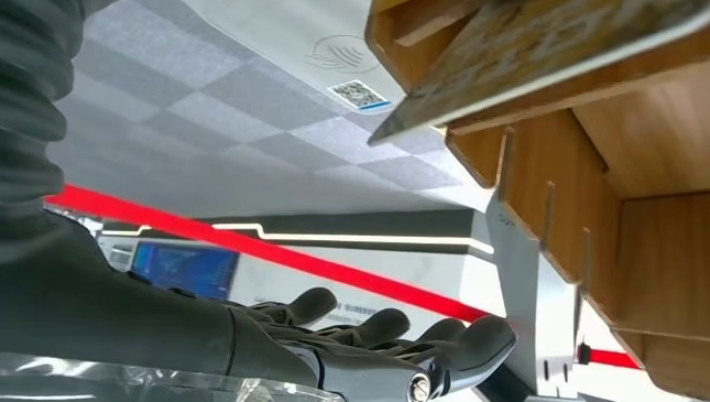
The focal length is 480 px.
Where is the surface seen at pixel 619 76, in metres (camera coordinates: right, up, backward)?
(0.050, 0.024, -0.087)

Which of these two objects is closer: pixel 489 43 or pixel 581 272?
pixel 489 43

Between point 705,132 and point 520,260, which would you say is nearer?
point 705,132

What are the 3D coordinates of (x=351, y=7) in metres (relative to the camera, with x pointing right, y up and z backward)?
(-0.001, 0.067, -0.166)

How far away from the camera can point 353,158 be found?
2.83 metres

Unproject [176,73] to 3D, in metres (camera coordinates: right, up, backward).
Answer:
(-0.808, 0.581, -2.225)

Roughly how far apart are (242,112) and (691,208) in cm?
251.1

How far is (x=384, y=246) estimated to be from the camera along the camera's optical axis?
386.5 centimetres

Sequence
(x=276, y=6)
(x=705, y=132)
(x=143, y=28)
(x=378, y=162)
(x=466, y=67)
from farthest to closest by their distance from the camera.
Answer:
(x=378, y=162), (x=143, y=28), (x=276, y=6), (x=705, y=132), (x=466, y=67)

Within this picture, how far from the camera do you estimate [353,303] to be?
3.87 m

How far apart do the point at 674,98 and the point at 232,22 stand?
158 mm

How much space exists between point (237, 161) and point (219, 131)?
1.823 ft

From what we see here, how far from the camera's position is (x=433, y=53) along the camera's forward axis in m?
0.12

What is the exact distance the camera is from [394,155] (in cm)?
262.1

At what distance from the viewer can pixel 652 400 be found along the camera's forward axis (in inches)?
120.07

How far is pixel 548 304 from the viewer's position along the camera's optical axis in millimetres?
1208

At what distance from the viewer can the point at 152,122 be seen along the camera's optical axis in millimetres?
3006

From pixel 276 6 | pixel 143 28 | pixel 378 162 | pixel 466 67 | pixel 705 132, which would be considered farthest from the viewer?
pixel 378 162

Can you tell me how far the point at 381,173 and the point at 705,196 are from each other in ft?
9.37

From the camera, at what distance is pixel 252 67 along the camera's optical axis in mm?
2000

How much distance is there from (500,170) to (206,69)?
216.9cm

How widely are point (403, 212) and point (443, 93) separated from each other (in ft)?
12.43

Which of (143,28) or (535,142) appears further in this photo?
(143,28)
